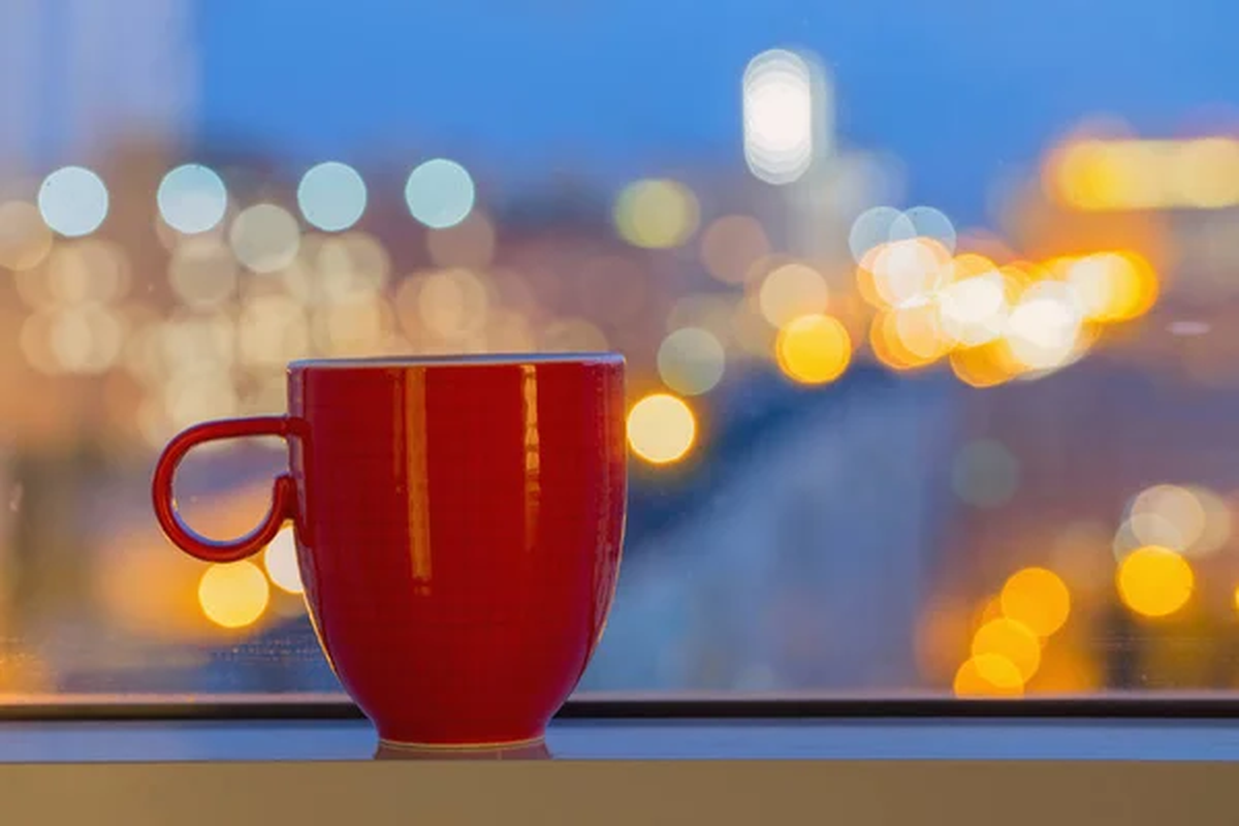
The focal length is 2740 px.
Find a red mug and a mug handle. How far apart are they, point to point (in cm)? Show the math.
Red mug: pixel (442, 531), depth: about 69.2 cm
Mug handle: pixel (168, 500), depth: about 72.5 cm
Difference in the image plane: about 7.5 cm
Depth difference = 72.5 - 69.2 = 3.3 cm
Distance = sqrt(difference in the image plane^2 + depth difference^2) = sqrt(7.5^2 + 3.3^2) = 8.2 cm
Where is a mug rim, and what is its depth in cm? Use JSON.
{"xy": [447, 360], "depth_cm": 71.5}
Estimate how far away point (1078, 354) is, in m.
0.854
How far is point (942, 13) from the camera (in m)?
0.840
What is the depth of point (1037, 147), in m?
0.843
